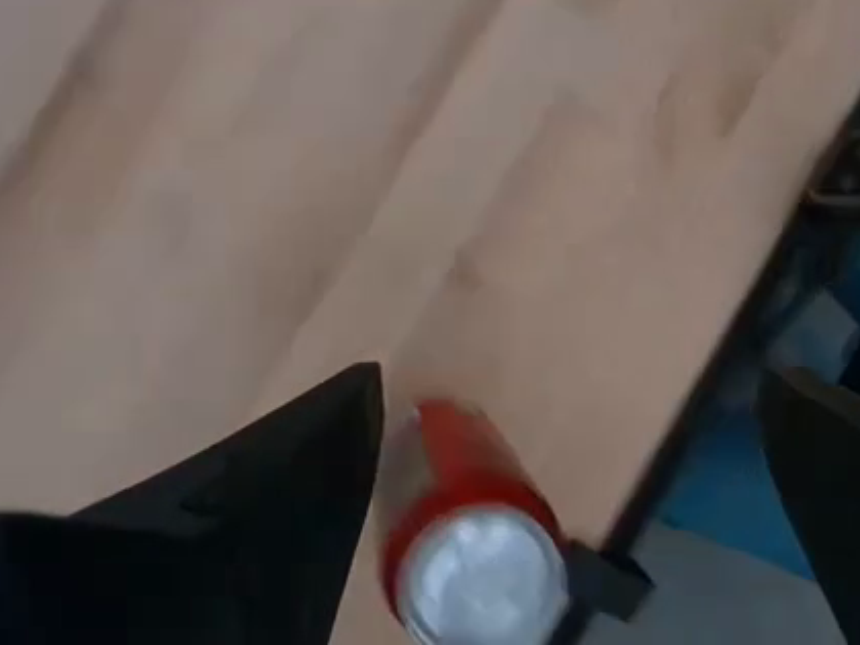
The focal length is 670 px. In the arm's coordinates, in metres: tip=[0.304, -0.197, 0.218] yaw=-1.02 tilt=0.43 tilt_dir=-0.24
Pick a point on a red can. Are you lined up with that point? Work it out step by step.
Red can: at (465, 543)
Where the gripper would land: (402, 301)
Offset right in the image ≈ 0.004 m
Offset up in the image ≈ -0.072 m
Image right, in the arm's axes = (cos(yaw), sin(yaw)) = (cos(-1.02), sin(-1.02)) = (0.523, -0.852)
Image up, in the arm's axes = (-sin(yaw), cos(yaw)) = (0.852, 0.523)
Move = offset right × image right + offset up × image up = 0.004 × (0.523, -0.852) + (-0.072) × (0.852, 0.523) = (-0.059, -0.041) m
Target = tip + move = (0.304, -0.197) + (-0.059, -0.041) = (0.245, -0.238) m
Length of the move = √((-0.059)² + (-0.041)²) = 0.072 m
Lined up (within 0.02 m)? 0.072 ≥ 0.02, so no
